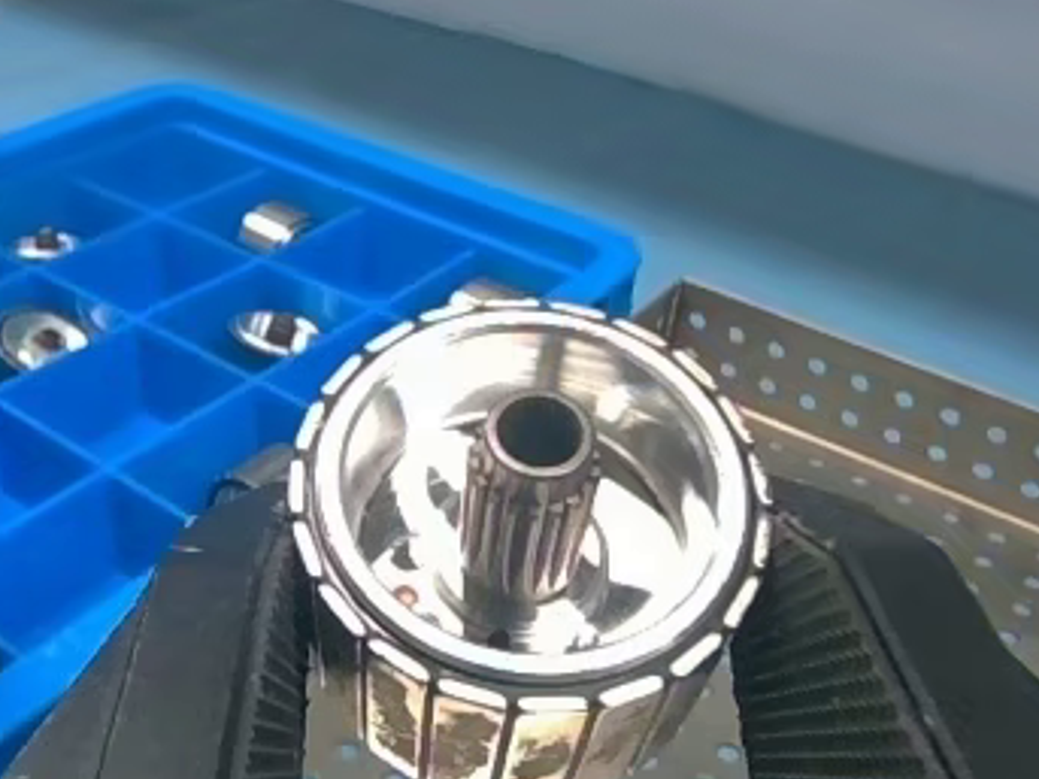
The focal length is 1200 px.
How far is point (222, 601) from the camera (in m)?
0.076
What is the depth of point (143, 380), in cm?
38.3
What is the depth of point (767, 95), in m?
0.680
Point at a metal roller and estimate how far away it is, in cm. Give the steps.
Position in the image: (534, 544)
Edge pixels: (320, 598), (764, 490)
Span in pixels = √((764 - 320)² + (598 - 490)²) = 457 px
Actual span ≈ 3.2 cm
Depth = focal length × actual span / span in pixels = 1200 × 3.2 / 457 = 8.4 cm
